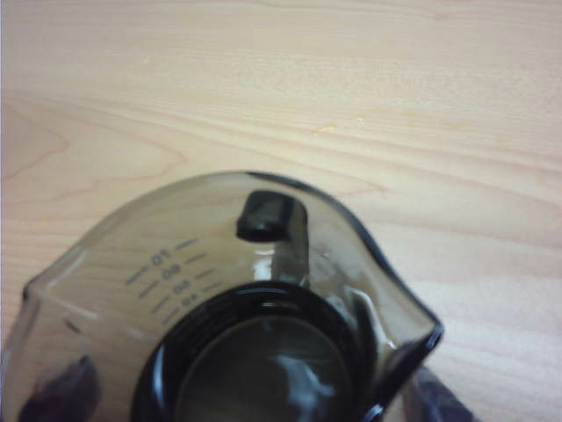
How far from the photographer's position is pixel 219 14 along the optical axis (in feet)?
0.936

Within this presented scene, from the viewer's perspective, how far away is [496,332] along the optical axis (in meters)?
0.111

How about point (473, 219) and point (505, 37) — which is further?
point (505, 37)

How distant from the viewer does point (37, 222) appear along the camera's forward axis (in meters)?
0.173

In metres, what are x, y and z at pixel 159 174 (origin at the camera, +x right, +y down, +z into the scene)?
(-0.057, -0.016, 0.180)

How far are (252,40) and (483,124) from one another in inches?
5.91

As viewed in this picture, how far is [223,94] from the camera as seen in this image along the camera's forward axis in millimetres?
216

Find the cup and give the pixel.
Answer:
[238,308]

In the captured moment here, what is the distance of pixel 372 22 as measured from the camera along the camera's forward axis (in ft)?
0.787

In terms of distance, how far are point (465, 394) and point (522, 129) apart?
4.32 inches

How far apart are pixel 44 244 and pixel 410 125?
0.528ft

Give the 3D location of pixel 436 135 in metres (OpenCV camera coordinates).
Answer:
(0.063, -0.031, 0.166)

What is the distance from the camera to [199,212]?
0.164m

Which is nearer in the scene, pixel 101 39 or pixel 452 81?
pixel 452 81

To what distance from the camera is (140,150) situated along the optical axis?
19.5 cm

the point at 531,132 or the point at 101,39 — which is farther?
the point at 101,39

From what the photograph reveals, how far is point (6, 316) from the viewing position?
143 mm

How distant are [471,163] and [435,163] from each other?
0.013 m
